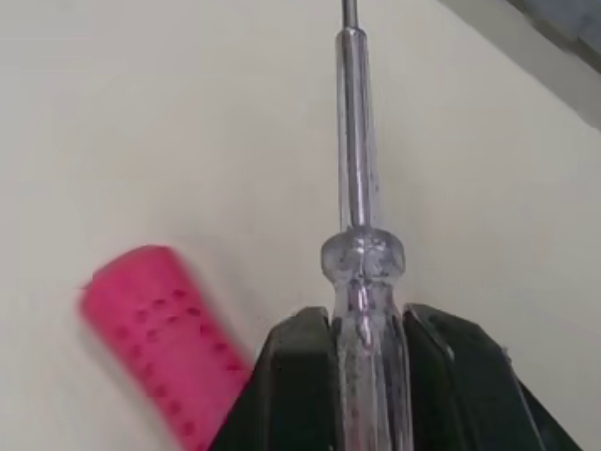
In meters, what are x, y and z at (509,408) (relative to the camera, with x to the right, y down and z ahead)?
(0.022, 0.019, 0.068)

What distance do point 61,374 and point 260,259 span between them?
0.049 metres

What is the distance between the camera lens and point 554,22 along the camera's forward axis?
16.2cm

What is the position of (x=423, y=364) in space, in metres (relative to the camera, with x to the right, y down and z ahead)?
(0.015, 0.017, 0.080)

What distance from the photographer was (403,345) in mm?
91

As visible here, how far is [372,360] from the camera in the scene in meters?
0.095

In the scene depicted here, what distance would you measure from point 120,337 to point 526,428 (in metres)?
0.090

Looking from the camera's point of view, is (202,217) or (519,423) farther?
(202,217)

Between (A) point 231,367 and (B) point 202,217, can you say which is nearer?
(A) point 231,367

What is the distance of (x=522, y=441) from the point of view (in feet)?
0.210

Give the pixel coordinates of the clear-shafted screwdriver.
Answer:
(351,113)

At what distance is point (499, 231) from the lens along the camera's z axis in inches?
5.73

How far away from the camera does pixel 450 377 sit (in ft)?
0.235

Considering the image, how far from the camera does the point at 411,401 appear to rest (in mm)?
83

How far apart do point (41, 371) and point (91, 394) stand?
0.013 metres

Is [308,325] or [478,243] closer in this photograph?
[308,325]

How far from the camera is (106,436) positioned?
0.443ft

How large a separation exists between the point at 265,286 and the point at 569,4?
95 mm
